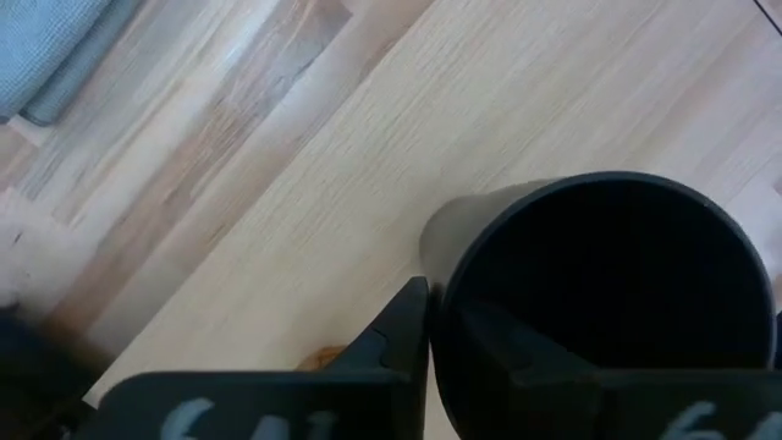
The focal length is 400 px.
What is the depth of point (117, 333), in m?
0.257
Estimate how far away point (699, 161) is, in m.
0.223
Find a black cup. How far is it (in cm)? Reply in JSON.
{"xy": [601, 258], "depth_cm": 13.3}
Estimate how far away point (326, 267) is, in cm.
21.5
